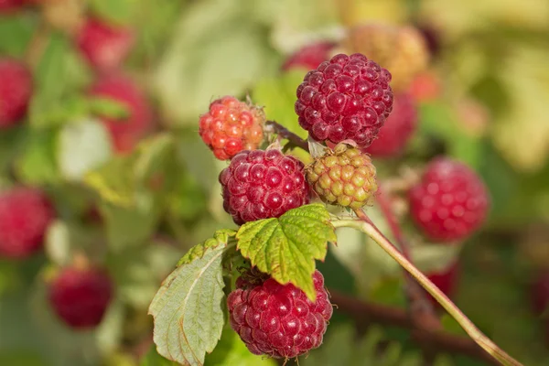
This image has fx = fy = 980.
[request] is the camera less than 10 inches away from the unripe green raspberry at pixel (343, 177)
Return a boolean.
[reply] True
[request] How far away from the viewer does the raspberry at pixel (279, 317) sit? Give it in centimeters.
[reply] 18.9 centimeters.
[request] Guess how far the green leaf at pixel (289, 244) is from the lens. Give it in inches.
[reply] 7.2 inches.
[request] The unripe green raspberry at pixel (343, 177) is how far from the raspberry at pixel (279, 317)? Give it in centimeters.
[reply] 3.0 centimeters.
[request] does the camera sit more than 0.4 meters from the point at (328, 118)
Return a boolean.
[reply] False
